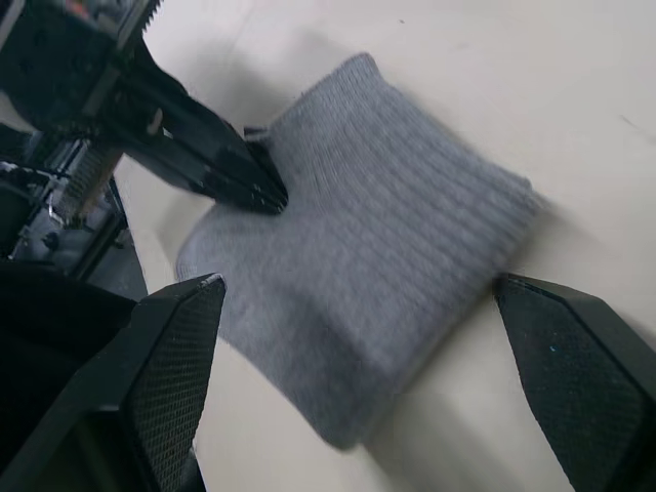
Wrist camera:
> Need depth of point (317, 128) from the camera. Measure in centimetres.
Point (317, 128) sits about 13.6 cm away.
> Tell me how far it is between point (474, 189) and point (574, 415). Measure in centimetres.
Just about 5.4 cm.
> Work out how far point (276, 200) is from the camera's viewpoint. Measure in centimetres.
I'd say 14.3 cm.
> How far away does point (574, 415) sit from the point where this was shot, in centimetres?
The depth is 6.9 cm.
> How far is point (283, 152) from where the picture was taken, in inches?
About 5.7 in from the camera.
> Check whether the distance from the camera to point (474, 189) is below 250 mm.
Yep
